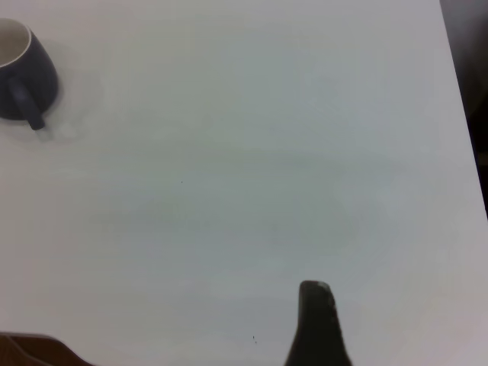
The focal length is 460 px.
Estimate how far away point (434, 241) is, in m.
0.51
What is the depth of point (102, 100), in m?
0.59
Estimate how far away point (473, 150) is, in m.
0.56
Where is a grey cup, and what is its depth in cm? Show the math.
Pixel: (26, 72)
Edges: (29, 29), (29, 124)
Apparent size = 124 - 29 = 95 px
Actual size: about 10.5 cm
Depth = focal length * actual size / apparent size = 460 * 10.5 / 95 = 50.8 cm
